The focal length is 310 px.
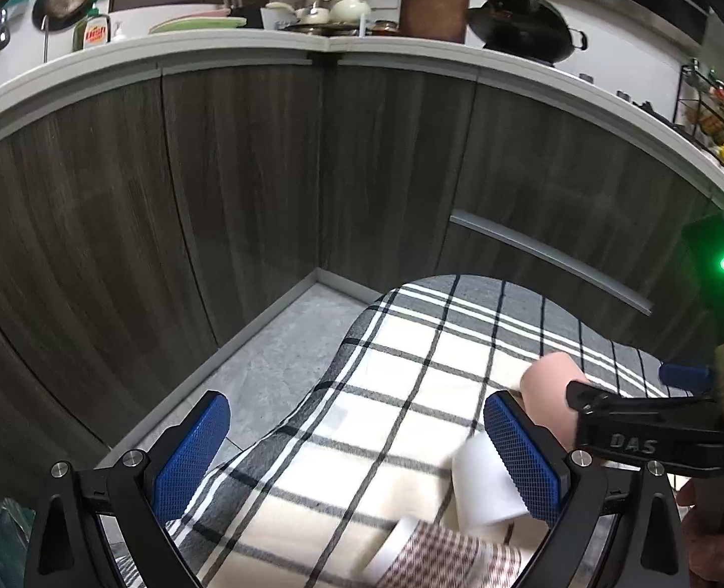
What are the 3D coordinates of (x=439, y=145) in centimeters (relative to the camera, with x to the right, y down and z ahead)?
(17.7, -33.8, 62.9)

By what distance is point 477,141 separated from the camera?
1.902ft

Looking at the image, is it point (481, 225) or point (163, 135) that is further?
point (481, 225)

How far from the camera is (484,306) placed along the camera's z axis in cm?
36.1

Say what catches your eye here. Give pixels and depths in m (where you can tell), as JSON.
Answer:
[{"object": "houndstooth cup", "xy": [441, 573]}, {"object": "cloth", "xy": [400, 368], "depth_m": 0.281}, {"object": "white cup", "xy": [486, 482], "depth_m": 0.153}, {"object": "counter", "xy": [360, 50], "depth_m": 0.552}, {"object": "pink cup", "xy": [551, 382], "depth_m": 0.215}]

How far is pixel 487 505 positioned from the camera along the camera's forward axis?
142 mm

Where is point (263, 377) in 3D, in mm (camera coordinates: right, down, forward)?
(-275, 231, 811)

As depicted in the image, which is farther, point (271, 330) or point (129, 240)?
point (271, 330)

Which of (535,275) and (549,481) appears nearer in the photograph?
(549,481)

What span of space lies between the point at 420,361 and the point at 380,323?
6.2cm

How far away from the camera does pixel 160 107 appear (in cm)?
35.5

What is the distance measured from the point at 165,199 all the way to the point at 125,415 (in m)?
0.474

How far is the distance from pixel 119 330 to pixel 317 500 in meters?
0.507

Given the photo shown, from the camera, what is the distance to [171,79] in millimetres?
341

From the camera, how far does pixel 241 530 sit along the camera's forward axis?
0.154 meters

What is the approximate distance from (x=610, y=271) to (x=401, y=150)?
0.582m

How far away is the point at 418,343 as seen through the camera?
0.307 m

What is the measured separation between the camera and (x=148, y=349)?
526 mm
